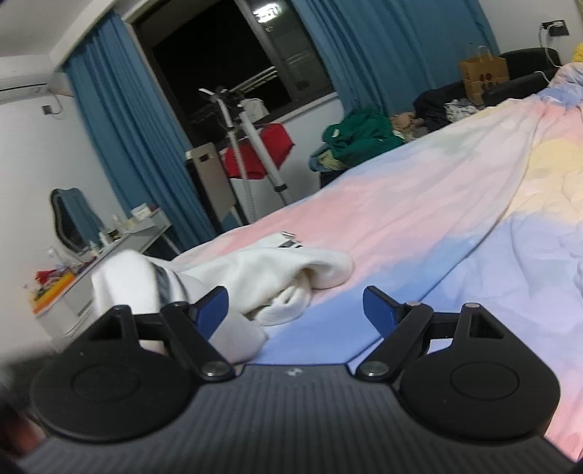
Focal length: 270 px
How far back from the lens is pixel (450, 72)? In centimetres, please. 145.5 centimetres.
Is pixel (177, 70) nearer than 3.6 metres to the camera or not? Yes.
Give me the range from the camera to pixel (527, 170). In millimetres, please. Pixel (527, 170) sits about 373 millimetres away.
